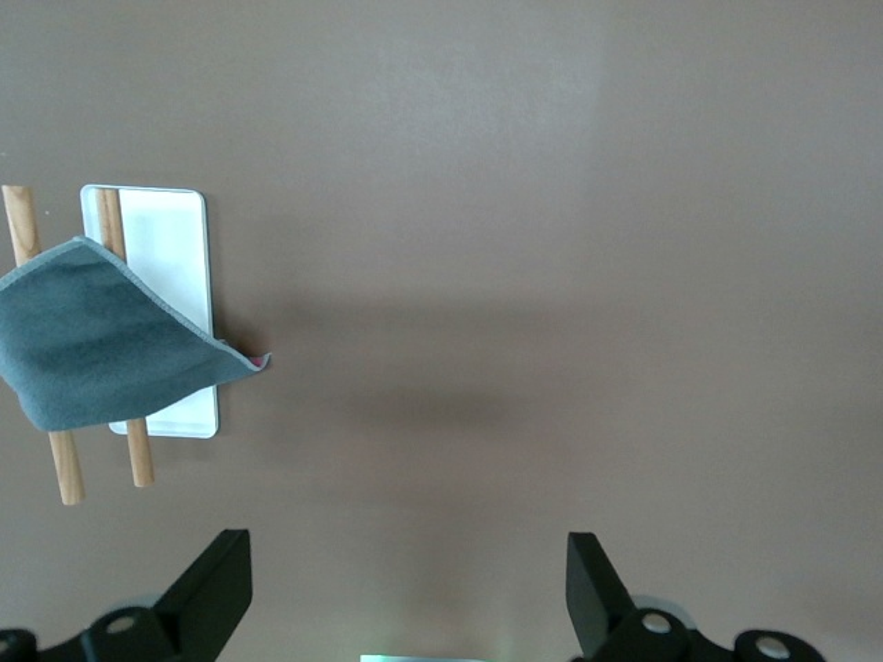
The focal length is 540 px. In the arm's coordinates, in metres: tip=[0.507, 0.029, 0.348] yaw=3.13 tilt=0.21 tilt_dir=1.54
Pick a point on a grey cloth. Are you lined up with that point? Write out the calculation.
Grey cloth: at (97, 350)
Where the gripper would land: (435, 291)
Error right in the picture ≈ -0.244 m
Error up in the picture ≈ -0.011 m
Picture right, in the arm's axes = (cos(yaw), sin(yaw)) = (cos(3.13), sin(3.13)) = (-1.000, 0.012)
Picture up, in the arm's axes = (-sin(yaw), cos(yaw)) = (-0.012, -1.000)
Move = error right × picture right + error up × picture up = -0.244 × (-1.000, 0.012) + (-0.011) × (-0.012, -1.000) = (0.244, 0.008) m
New position = tip + move = (0.507, 0.029) + (0.244, 0.008) = (0.751, 0.037) m
Distance to move = √(0.244² + 0.008²) = 0.244 m
Lined up (within 0.02 m)? 0.244 ≥ 0.02, so no
